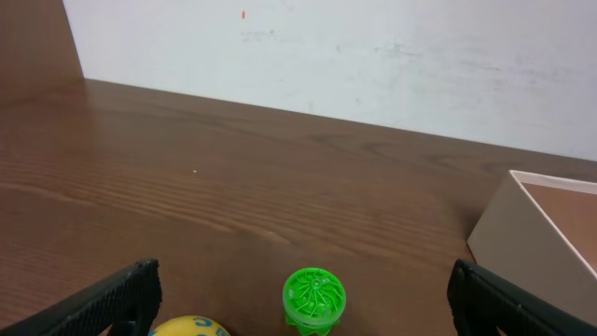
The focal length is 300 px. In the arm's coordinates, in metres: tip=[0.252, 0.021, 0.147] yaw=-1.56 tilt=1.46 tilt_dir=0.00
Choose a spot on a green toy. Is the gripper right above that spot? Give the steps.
Green toy: at (314, 299)
Spot straight below the gripper: below the picture
Gap right in the picture ≈ 0.028 m
Gap up in the picture ≈ 0.083 m
Picture right, in the arm's axes = (cos(yaw), sin(yaw)) = (cos(-1.56), sin(-1.56)) = (0.011, -1.000)
Picture up, in the arm's axes = (-sin(yaw), cos(yaw)) = (1.000, 0.011)
Move = gap right · picture right + gap up · picture up = 0.028 · (0.011, -1.000) + 0.083 · (1.000, 0.011) = (0.083, -0.027) m
New position = tip + move = (0.252, 0.021) + (0.083, -0.027) = (0.335, -0.006) m
Distance to move = √(0.083² + (-0.027)²) = 0.087 m
Lined up (within 0.02 m)? 0.087 ≥ 0.02, so no
